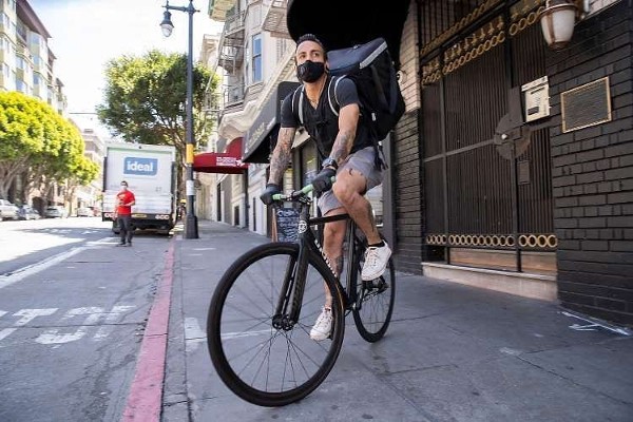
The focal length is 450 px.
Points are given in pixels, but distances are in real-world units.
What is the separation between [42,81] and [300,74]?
243 ft

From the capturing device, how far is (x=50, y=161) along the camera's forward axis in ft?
156

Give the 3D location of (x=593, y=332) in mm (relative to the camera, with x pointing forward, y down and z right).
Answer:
(3402, 931, 2116)

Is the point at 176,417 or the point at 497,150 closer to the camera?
the point at 176,417

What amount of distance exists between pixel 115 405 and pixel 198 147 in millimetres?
36283

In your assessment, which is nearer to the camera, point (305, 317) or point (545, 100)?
point (305, 317)

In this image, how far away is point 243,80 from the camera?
22734 millimetres

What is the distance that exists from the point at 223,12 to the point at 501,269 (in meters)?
26.9

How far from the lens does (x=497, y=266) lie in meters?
5.46

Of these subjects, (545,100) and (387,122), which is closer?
(387,122)

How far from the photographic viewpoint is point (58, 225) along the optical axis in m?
25.3

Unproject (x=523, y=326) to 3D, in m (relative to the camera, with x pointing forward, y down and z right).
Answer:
(3.60, 0.93, 1.68)

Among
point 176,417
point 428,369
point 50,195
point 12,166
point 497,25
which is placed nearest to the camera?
point 176,417

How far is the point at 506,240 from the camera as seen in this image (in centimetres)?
514

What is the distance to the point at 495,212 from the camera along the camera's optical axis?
5.37 m

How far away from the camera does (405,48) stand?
7086mm

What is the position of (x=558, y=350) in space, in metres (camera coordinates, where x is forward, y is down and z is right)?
(3.02, 0.95, 1.64)

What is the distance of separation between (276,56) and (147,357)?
51.4ft

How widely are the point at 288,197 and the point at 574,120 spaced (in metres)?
2.98

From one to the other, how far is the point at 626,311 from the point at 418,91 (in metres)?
4.32

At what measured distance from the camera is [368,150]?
294 cm

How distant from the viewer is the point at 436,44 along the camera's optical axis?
653cm

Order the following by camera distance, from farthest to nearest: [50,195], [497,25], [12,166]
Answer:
[50,195] → [12,166] → [497,25]
